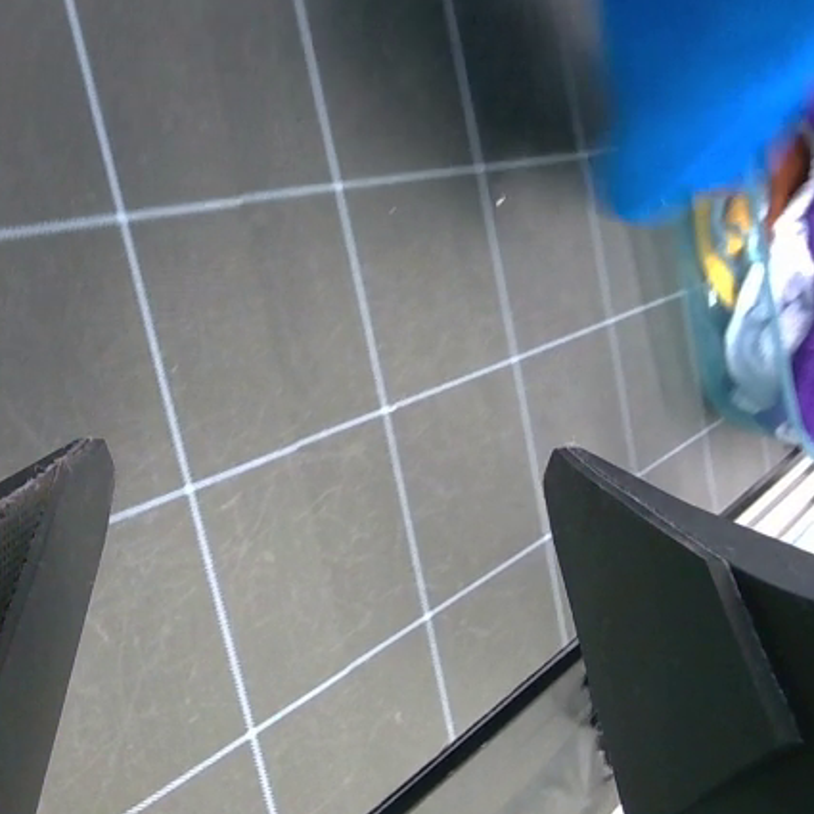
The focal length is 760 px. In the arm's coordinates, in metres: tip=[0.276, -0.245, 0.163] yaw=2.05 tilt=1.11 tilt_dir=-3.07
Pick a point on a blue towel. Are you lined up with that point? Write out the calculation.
Blue towel: at (736, 8)
Spot straight below the gripper: (63, 454)
Gap right in the image ≈ 0.202 m
Gap up in the image ≈ 0.172 m
Image right, in the arm's axes = (cos(yaw), sin(yaw)) = (cos(2.05), sin(2.05)) = (-0.461, 0.887)
Image up, in the arm's axes = (-sin(yaw), cos(yaw)) = (-0.887, -0.461)
Move = gap right × image right + gap up × image up = 0.202 × (-0.461, 0.887) + 0.172 × (-0.887, -0.461) = (-0.246, 0.100) m
Goal = tip + move = (0.276, -0.245) + (-0.246, 0.100) = (0.030, -0.145) m
Distance to move = √((-0.246)² + 0.100²) = 0.266 m
Lined up (within 0.02 m)? 0.266 ≥ 0.02, so no
